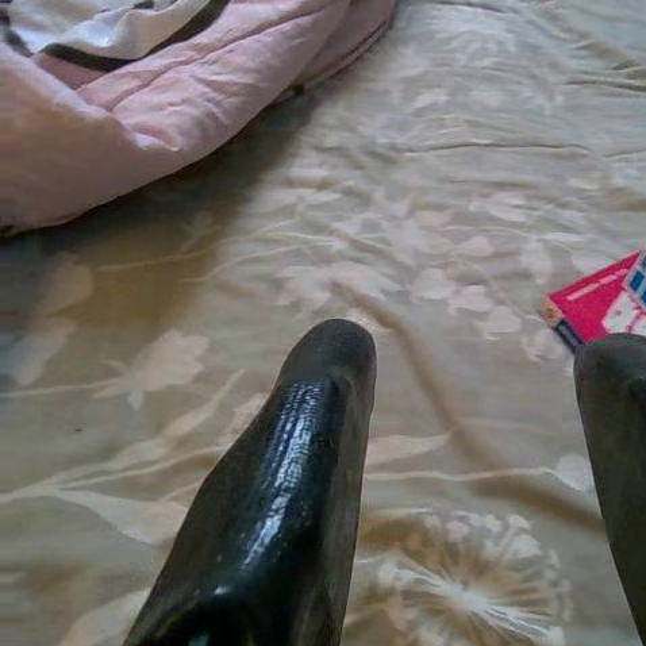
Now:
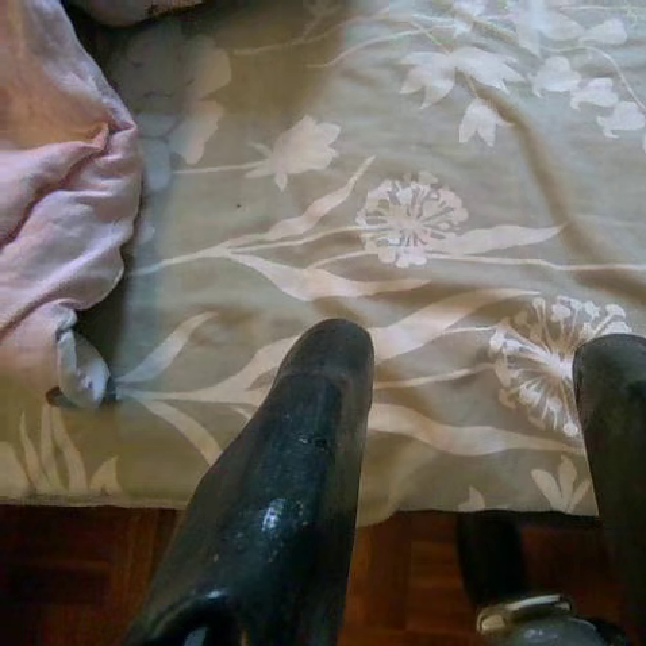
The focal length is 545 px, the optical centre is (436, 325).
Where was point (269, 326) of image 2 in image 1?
[96, 584]
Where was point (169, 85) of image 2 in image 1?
[14, 302]
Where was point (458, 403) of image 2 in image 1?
out of view
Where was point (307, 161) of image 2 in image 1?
[168, 376]
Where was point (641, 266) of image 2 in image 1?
[537, 470]
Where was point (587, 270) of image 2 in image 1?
[483, 479]
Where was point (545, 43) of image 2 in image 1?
[419, 257]
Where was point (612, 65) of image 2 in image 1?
[483, 274]
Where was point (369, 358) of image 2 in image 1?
on the gripper
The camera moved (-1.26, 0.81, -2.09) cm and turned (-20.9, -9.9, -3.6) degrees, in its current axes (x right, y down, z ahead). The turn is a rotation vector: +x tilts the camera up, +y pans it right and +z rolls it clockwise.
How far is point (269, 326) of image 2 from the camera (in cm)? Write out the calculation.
Match in image 1: (96, 584)
Lens distortion: small
Corrected for the turn = (96, 584) rotated by (20.9, 9.9, 3.6) degrees = (230, 342)
Shift in x = 230 - 269 = -39 px
Pixels from centre = 230 - 436 = -206 px
Depth = (focal length * move right - pixels from centre * move ahead) / shift = (545 * (-1.26) - (-206) * (-2.09)) / (-39) = (-686.7 - 430.54) / (-39) = -1117.24 / (-39) = 28.6 cm
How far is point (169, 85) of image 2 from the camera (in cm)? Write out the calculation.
Match in image 1: (14, 302)
Lens distortion: small
Corrected for the turn = (14, 302) rotated by (20.9, 9.9, 3.6) degrees = (127, 81)
Shift in x = 127 - 169 = -42 px
Pixels from centre = 127 - 436 = -309 px
Depth = (focal length * move right - pixels from centre * move ahead) / shift = (545 * (-1.26) - (-309) * (-2.09)) / (-42) = (-686.7 - 645.81) / (-42) = -1332.51 / (-42) = 31.7 cm
